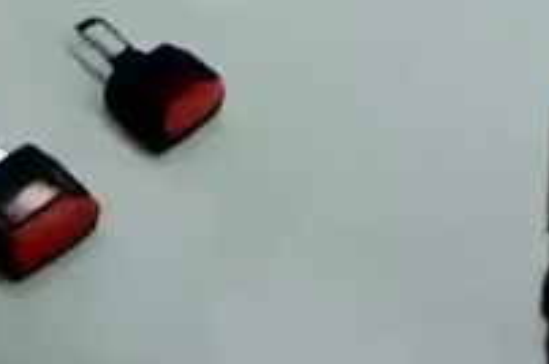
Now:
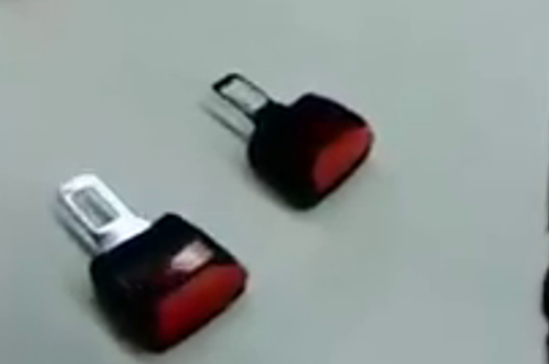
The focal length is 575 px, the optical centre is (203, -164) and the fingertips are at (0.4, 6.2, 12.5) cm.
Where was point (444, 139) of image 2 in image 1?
[293, 103]
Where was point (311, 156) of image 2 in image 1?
[165, 104]
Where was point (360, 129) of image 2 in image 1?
[213, 82]
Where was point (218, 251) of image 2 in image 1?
[74, 184]
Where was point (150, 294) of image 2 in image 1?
[11, 224]
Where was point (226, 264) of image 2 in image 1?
[81, 198]
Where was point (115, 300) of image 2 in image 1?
out of view
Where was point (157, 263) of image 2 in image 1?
[17, 193]
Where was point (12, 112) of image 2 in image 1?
out of view
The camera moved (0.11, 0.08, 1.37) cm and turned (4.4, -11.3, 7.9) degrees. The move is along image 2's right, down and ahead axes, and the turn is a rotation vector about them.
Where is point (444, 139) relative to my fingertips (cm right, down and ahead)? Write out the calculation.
Same point in image 1: (293, 103)
Lens distortion: too large to triangulate
Estimated depth ≈ 27.0 cm
Right of the camera ≈ 13.5 cm
Down from the camera ≈ 17.1 cm
Offset = (right, down, depth) − fingertips = (13.5, 17.1, 27.0) − (0.4, 6.2, 12.5) = (13.1, 10.9, 14.5) cm
Between the fingers? no
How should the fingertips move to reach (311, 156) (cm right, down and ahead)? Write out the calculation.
Same point in image 1: (165, 104)
Lens distortion: too large to triangulate
Estimated depth ≈ 23.3 cm
Right of the camera ≈ 5.0 cm
Down from the camera ≈ 14.8 cm
Offset = (right, down, depth) − fingertips = (5.0, 14.8, 23.3) − (0.4, 6.2, 12.5) = (4.6, 8.6, 10.8) cm
Between the fingers? no
